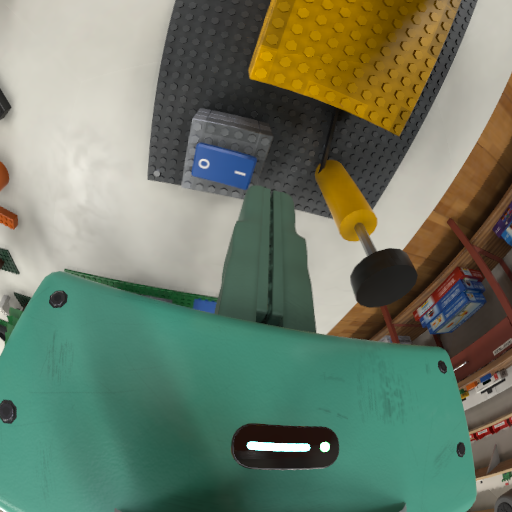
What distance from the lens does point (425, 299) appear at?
1.420 meters

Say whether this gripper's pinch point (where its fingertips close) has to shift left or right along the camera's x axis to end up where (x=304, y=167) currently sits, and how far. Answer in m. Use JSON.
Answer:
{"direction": "right", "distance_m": 0.031}

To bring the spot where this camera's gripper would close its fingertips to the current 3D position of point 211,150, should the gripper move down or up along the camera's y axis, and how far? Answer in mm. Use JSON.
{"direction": "up", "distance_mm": 23}

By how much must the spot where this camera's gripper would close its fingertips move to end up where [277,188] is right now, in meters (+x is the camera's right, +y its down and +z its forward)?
(0.011, -0.016, 0.055)

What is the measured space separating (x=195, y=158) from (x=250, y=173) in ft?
0.110

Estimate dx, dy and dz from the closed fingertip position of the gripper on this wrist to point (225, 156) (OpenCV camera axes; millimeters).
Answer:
(-23, -19, -2)

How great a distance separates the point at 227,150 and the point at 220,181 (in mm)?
20

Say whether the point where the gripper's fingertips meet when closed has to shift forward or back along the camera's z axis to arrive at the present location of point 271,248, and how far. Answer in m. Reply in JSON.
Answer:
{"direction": "back", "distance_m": 0.051}

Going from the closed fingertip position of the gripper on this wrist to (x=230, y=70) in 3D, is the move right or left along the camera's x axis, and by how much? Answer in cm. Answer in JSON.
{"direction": "left", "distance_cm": 2.2}

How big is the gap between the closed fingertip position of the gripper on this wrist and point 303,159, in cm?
5.9

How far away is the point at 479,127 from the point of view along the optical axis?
0.149m

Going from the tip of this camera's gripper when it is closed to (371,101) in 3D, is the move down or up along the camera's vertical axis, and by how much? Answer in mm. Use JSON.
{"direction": "up", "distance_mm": 35}

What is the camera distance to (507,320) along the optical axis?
764 millimetres

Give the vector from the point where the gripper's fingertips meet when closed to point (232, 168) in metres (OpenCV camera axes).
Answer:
(-0.019, -0.014, 0.003)

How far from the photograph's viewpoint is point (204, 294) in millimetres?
295

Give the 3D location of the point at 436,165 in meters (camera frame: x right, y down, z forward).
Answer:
(0.160, -0.080, 0.181)

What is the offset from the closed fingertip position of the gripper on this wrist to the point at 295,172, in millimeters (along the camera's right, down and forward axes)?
(24, -26, 46)

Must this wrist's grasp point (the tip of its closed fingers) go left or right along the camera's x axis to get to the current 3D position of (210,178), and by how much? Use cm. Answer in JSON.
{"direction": "left", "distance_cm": 3.3}

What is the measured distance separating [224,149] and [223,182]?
2.1cm

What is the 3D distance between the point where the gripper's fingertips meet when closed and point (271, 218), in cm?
4.1
